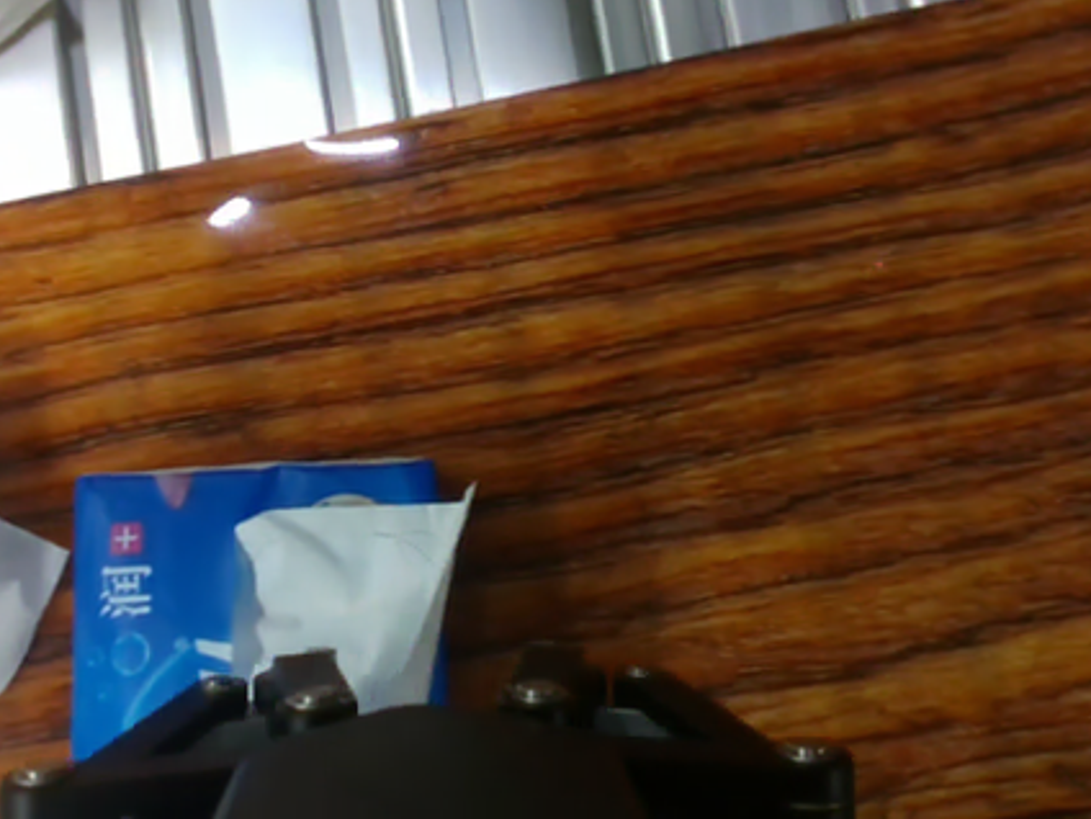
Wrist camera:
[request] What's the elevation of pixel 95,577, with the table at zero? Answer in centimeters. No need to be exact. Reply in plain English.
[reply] Its height is 5 centimetres.
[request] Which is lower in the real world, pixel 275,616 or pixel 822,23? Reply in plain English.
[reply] It's pixel 822,23.
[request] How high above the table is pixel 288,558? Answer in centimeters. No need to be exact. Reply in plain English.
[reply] Its height is 5 centimetres.
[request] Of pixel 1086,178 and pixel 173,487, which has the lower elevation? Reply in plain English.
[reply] It's pixel 1086,178.
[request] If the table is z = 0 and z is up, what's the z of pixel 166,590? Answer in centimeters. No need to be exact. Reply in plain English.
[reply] Its height is 5 centimetres.
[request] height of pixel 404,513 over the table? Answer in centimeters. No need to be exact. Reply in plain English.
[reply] Its height is 5 centimetres.
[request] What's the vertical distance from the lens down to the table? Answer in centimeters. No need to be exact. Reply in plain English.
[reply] The camera is at 34 centimetres.
